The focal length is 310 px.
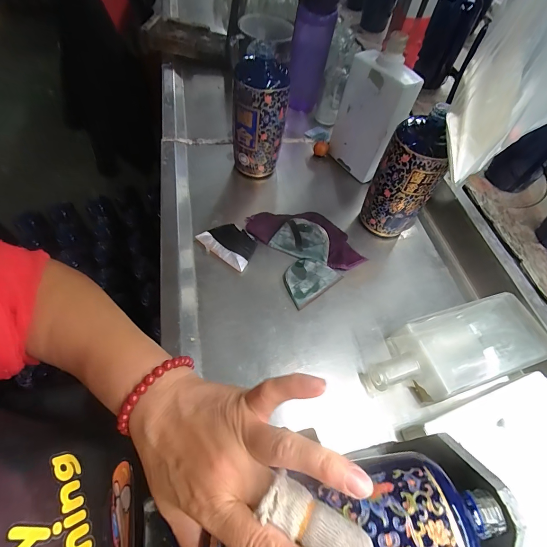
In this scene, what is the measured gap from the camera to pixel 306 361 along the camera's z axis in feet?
1.234

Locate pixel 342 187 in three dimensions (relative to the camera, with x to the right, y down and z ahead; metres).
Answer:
(0.131, -0.162, 0.589)

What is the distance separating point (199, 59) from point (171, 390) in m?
0.807

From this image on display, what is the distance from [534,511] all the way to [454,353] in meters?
0.147

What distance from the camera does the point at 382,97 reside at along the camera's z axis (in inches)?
18.22

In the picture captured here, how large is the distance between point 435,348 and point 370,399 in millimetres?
94

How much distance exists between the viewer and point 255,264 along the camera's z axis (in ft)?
1.465

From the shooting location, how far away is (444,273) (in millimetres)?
477

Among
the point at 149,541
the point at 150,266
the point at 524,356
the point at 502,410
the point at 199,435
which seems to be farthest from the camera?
the point at 150,266

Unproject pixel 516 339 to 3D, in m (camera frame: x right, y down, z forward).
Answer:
(0.288, 0.079, 0.369)

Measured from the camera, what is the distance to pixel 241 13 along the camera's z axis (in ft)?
2.209

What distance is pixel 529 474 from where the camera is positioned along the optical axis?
0.965 ft

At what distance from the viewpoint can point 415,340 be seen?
0.358 metres

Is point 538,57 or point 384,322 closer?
point 538,57

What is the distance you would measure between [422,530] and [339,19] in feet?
3.008

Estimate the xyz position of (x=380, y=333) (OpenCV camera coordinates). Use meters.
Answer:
(0.140, 0.078, 0.409)

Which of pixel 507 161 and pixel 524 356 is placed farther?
pixel 507 161

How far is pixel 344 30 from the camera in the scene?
696 millimetres

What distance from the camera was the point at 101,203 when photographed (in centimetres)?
105.2

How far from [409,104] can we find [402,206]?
0.525ft

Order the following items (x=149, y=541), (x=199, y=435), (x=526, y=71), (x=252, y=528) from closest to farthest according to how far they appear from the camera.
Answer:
(x=252, y=528), (x=199, y=435), (x=149, y=541), (x=526, y=71)

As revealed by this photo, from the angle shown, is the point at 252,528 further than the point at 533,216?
No

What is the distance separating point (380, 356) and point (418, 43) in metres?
0.475
